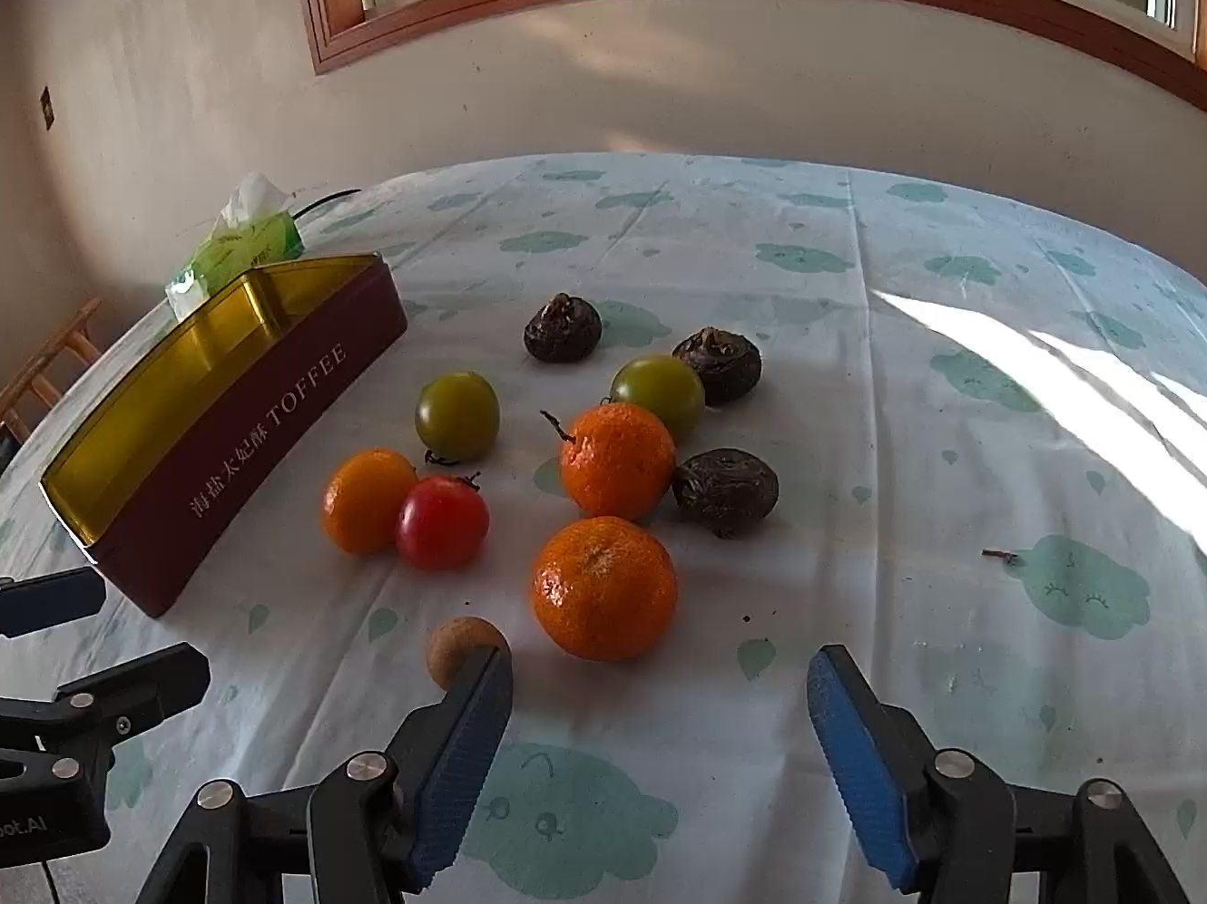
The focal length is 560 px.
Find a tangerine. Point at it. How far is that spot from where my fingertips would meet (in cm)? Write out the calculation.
Where the fingertips would meet: at (663, 664), depth ≈ 12.9 cm
Tangerine: at (605, 588), depth ≈ 14.7 cm
Forward = object depth − fingertip depth = 14.7 − 12.9 = 1.8 cm
Right of the fingertips ≈ -1.5 cm
Down from the fingertips ≈ -1.6 cm
Straight-line distance = √(forward² + right² + down²) = √(1.8² + (-1.5)² + (-1.6)²) = 2.8 cm
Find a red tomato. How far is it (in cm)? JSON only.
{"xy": [444, 518], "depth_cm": 17.6}
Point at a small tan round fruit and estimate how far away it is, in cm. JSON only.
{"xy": [448, 645], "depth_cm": 14.6}
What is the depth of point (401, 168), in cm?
80.8
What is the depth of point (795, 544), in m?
0.189
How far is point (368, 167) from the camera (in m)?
0.817
